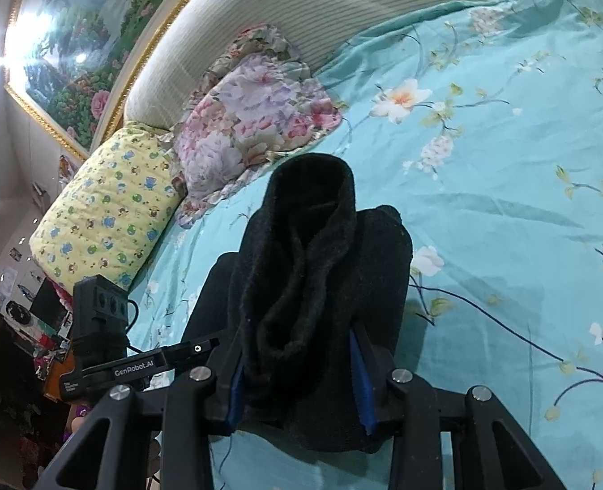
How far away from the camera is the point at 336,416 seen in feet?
0.33

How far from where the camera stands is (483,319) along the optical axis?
14.4 cm

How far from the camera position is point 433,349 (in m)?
0.16

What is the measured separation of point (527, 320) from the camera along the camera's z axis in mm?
119

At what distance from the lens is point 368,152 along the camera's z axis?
348 mm

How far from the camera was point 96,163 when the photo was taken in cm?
62.3

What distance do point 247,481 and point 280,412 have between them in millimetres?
165

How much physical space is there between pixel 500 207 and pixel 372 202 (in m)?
0.14

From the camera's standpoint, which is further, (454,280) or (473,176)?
(473,176)

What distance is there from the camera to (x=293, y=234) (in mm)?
114

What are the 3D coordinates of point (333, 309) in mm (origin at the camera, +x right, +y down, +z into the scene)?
(13, 25, 105)

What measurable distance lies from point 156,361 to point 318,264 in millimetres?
149

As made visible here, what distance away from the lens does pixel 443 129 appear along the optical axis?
0.898ft

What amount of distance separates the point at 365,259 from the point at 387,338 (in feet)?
0.13

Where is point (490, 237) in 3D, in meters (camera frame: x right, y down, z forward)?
(0.142, -0.007, 0.172)

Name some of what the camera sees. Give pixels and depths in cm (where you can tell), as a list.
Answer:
- gold-framed painting [92, 37]
- pants [315, 279]: 10.5 cm
- floral pillow [252, 122]: 48.8 cm
- yellow patterned pillow [109, 207]: 59.1 cm
- padded headboard [302, 7]

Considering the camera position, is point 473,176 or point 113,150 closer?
point 473,176

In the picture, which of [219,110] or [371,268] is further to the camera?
[219,110]
